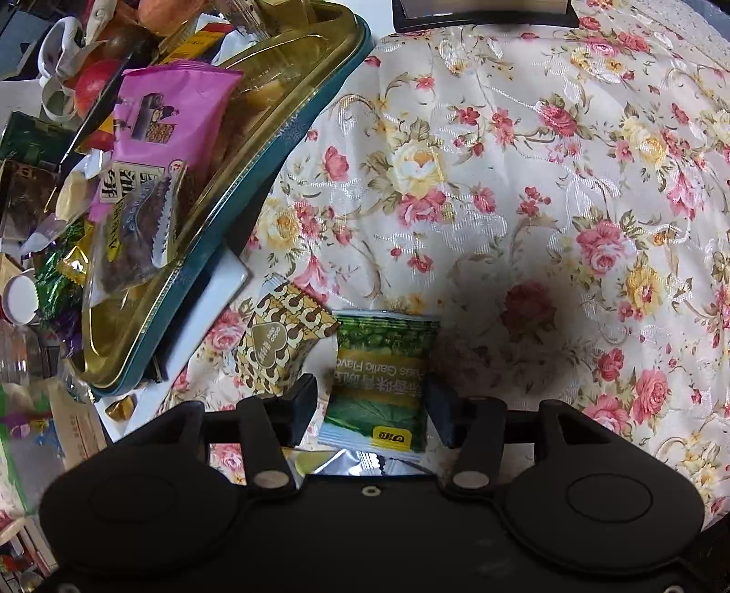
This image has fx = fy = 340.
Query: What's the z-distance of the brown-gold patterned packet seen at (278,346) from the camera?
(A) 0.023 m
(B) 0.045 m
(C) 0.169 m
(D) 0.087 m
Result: C
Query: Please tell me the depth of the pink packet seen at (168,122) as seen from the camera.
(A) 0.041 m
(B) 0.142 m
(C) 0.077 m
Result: B
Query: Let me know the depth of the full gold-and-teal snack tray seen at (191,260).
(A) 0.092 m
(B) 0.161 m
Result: B
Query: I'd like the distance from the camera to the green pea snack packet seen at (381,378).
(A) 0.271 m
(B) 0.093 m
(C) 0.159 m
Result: C
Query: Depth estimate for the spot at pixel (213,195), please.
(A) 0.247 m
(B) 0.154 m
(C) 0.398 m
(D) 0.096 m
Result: B
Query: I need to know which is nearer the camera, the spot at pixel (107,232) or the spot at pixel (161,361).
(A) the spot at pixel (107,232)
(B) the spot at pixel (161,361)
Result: A
